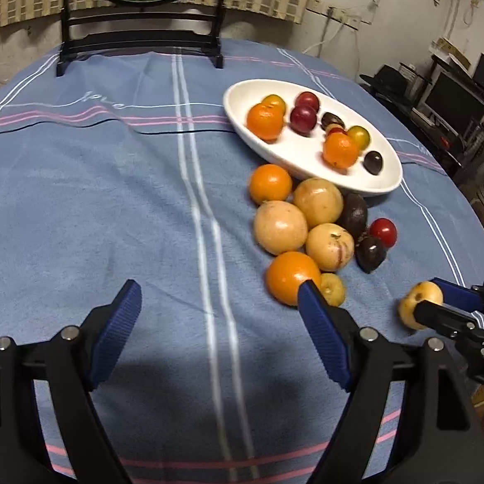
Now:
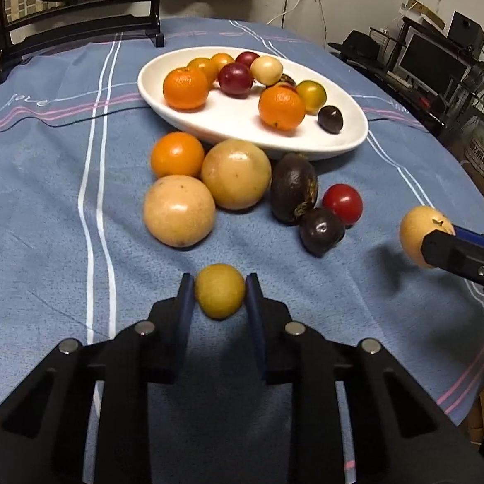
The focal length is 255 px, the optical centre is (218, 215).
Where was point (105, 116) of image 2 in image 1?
[191, 133]
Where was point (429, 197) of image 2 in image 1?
[443, 234]
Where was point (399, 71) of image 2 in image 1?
[423, 108]
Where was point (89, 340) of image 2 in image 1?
[209, 324]
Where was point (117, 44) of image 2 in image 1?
[178, 58]
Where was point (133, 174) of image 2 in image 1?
[228, 192]
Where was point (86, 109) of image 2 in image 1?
[170, 122]
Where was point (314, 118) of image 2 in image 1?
[360, 159]
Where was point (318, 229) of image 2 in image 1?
[370, 252]
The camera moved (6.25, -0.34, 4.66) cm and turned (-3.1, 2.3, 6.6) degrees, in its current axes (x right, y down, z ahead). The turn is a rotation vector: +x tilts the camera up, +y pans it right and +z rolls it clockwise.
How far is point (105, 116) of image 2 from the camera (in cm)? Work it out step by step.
Match in image 1: (191, 133)
Lens distortion: too large to triangulate
Depth by eye: about 22.9 cm
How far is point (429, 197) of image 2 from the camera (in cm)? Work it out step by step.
Match in image 1: (443, 234)
Lens distortion: too large to triangulate
Depth by eye: about 21.2 cm
